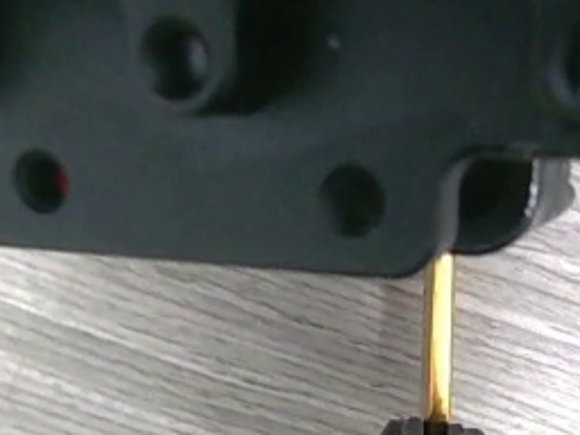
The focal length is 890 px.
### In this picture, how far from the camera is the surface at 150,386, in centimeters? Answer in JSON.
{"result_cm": 15.5}

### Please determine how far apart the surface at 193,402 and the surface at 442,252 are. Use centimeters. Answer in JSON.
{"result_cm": 11.2}

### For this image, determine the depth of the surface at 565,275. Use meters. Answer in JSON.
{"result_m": 0.154}

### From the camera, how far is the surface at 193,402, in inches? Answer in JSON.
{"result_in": 6.1}

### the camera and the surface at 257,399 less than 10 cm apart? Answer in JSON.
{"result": false}

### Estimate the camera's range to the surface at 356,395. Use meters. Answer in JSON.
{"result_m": 0.155}

